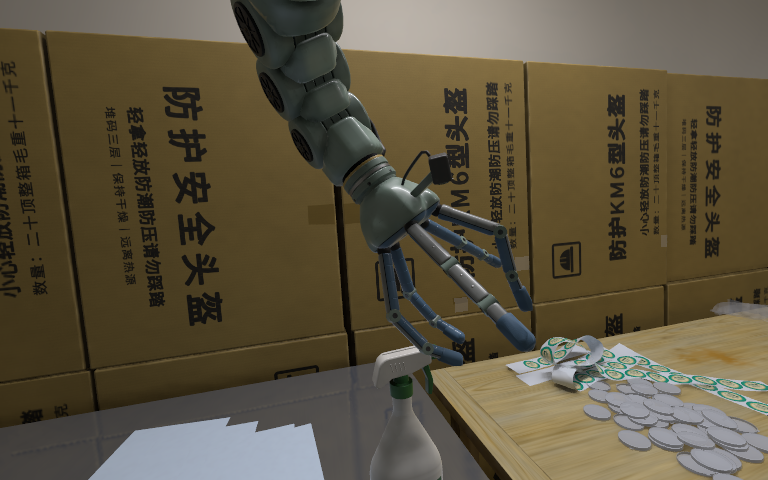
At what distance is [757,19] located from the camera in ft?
6.823

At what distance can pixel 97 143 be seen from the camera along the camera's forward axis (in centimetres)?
84.0

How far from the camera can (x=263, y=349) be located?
96.6 cm

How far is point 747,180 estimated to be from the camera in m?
1.476

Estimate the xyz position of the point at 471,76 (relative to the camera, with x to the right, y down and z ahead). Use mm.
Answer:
(294, -549, 1085)

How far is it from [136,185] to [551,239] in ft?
4.393

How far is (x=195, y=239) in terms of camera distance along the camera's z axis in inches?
35.79

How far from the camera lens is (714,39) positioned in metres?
1.998

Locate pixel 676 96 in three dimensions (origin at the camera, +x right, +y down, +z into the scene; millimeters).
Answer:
(1216, -596, 1343)

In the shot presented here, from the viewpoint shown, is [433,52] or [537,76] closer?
[537,76]

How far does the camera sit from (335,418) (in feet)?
2.450

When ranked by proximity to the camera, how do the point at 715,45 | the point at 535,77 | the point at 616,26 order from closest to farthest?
the point at 535,77 < the point at 616,26 < the point at 715,45

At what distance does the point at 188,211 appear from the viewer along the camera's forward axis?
901 mm

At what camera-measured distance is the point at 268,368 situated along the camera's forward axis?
0.972 meters

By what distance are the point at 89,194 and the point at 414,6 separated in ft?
4.924

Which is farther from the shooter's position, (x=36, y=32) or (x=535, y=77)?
(x=535, y=77)

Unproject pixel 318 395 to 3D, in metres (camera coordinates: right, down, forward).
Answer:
(-0.172, 0.409, 0.849)

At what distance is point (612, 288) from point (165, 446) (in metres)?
1.522

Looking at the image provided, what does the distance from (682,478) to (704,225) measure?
1.329 meters

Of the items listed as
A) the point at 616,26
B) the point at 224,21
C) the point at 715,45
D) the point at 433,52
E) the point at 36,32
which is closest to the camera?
the point at 36,32

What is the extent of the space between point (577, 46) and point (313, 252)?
1.838 m

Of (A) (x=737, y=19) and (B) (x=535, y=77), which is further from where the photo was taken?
(A) (x=737, y=19)

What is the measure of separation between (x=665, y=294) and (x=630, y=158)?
1.984 ft
